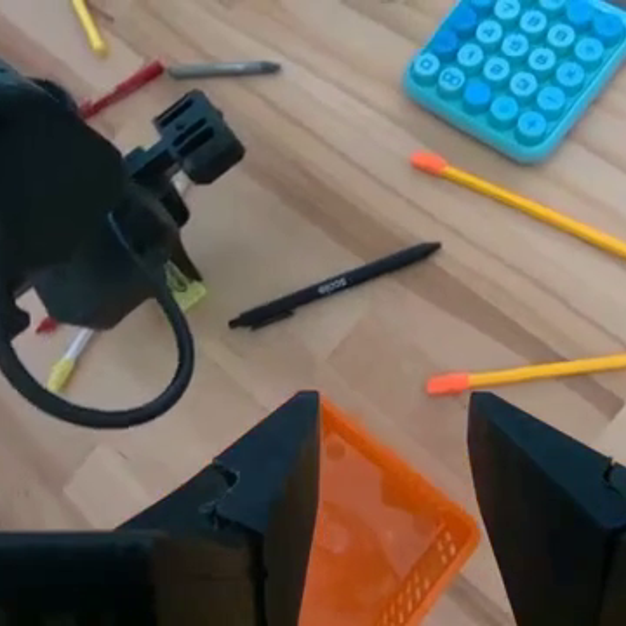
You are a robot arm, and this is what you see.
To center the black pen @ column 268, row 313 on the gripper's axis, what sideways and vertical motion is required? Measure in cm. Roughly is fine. left 6 cm and down 7 cm
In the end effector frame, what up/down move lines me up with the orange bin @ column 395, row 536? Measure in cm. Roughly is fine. down 18 cm
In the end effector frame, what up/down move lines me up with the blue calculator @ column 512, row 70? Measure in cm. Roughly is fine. up 8 cm
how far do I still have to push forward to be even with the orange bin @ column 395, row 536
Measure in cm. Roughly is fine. 16 cm
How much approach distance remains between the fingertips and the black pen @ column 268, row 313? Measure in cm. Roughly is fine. 25 cm
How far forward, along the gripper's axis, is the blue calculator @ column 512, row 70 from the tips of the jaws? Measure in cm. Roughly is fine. 29 cm
